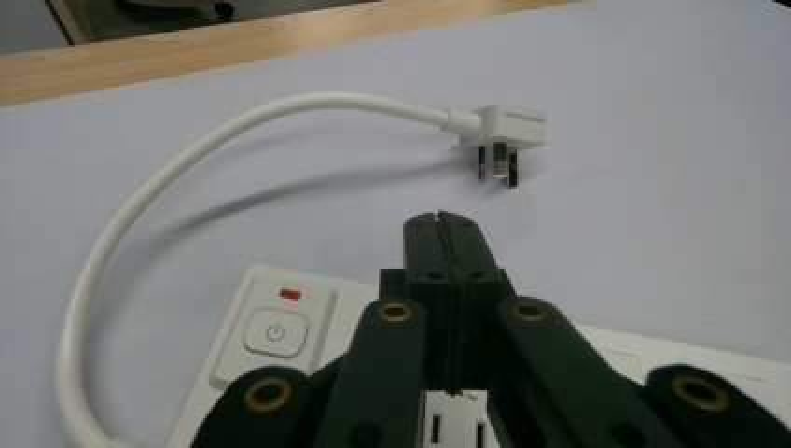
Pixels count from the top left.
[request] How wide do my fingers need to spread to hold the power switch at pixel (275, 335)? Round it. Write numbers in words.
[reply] two centimetres
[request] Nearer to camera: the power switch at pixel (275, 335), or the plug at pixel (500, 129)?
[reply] the power switch
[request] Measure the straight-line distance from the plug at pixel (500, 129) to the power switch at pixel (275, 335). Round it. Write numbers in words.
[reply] thirteen centimetres
